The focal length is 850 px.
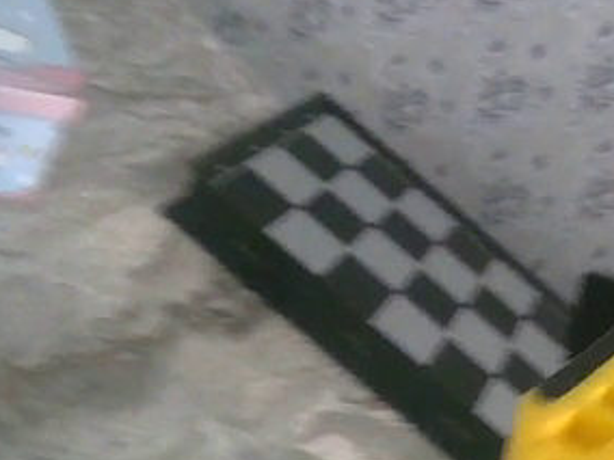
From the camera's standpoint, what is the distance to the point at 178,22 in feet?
2.284

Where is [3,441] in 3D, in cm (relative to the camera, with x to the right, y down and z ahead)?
(-12.7, 9.0, 36.7)

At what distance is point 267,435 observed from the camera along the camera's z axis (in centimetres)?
44.1

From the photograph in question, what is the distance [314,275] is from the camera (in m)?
0.488

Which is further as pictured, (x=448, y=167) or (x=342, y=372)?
(x=448, y=167)

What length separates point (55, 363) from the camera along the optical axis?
1.341ft

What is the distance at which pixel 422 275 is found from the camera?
545 mm

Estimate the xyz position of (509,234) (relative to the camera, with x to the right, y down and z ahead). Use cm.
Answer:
(17.1, 0.4, 70.6)

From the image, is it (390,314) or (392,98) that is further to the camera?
(392,98)

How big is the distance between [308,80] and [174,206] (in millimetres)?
291

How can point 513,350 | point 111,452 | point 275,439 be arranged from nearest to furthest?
point 111,452, point 275,439, point 513,350

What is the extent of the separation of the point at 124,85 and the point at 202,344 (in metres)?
0.217

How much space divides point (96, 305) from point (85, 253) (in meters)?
0.035

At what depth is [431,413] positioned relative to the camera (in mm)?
485

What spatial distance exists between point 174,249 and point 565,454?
393 mm

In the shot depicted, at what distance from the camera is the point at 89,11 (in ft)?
2.106

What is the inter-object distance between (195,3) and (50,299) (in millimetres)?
448

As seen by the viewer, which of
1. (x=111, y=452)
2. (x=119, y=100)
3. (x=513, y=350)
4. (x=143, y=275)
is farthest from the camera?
(x=119, y=100)

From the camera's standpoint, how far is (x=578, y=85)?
64.5 centimetres

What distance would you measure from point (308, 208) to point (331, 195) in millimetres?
29

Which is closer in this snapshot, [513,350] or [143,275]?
[143,275]

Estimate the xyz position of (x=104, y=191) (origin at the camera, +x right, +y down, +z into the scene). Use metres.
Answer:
(-0.115, -0.021, 0.512)

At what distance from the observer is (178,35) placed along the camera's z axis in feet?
2.239
